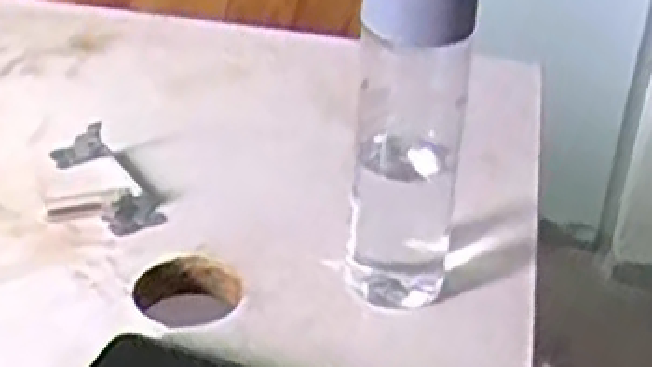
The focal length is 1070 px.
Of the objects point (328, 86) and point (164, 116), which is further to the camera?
point (328, 86)

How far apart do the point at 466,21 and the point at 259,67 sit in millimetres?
328

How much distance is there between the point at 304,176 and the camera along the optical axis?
70.5cm

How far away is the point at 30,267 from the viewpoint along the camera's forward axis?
599mm

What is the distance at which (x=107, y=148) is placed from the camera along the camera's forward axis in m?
0.697

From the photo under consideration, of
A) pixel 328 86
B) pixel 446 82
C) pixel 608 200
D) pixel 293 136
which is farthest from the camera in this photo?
pixel 608 200

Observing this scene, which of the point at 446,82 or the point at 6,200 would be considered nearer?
the point at 446,82

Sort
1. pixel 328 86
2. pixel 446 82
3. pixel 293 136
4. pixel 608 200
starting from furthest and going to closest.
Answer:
pixel 608 200
pixel 328 86
pixel 293 136
pixel 446 82

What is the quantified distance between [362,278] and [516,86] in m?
0.262

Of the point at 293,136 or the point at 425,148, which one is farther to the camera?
the point at 293,136

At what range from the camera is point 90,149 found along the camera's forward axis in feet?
2.282

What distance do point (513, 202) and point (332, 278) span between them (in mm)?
150

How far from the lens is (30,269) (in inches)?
23.52

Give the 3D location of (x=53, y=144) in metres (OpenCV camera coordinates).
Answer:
(-0.178, -0.026, 0.707)

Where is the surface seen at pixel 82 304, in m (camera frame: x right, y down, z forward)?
(-0.129, 0.065, 0.575)

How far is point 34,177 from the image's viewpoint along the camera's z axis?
67.2 centimetres

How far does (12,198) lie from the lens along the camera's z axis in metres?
0.655

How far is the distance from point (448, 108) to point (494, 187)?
0.176m

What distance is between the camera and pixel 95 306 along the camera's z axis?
1.884ft

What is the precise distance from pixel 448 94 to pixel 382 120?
39 mm

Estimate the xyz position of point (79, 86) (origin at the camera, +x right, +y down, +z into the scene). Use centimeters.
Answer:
(-17.6, -6.9, 76.9)

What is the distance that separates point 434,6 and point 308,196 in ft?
0.747

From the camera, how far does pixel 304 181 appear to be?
70.2cm
